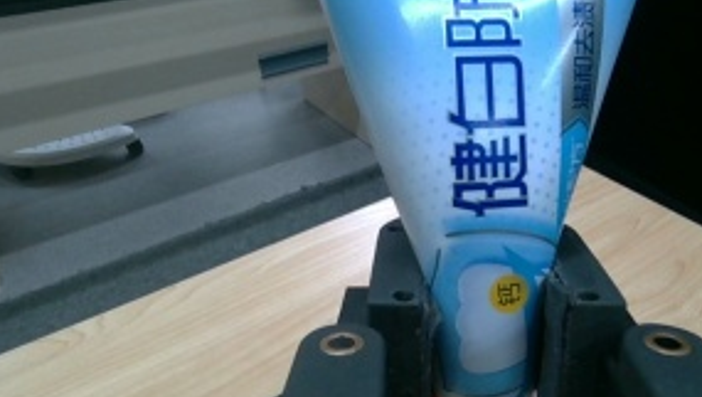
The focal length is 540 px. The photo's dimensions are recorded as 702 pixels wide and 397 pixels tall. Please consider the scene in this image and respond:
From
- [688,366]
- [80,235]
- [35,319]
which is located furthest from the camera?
[80,235]

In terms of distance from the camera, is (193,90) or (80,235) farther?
(80,235)

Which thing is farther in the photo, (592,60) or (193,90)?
(193,90)

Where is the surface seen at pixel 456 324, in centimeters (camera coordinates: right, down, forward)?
(1.7, 2.0, 8.3)

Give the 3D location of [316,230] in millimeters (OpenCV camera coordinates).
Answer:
(-31, 31, 518)

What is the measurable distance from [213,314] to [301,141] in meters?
1.63

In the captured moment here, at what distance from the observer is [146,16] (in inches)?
54.20

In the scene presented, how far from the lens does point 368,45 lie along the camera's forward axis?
0.08m

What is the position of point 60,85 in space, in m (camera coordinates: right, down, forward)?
(-0.681, -0.266, 1.366)

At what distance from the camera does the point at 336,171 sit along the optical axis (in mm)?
1851

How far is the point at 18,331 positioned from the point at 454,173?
1.58m

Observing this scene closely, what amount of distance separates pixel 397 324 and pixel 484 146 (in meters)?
0.03

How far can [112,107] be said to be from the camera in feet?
4.74

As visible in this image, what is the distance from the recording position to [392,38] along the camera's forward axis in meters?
0.08

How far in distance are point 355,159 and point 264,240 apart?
1.593 ft

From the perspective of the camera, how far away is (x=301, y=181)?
5.935 feet

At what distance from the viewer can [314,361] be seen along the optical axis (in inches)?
2.66

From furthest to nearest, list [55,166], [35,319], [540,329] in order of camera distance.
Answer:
[55,166] > [35,319] > [540,329]

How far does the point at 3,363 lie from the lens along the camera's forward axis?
0.41 m

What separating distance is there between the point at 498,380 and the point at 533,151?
0.04 meters

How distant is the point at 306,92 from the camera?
2280mm

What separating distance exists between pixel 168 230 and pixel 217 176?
0.30 m

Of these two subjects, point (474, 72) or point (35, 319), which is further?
point (35, 319)
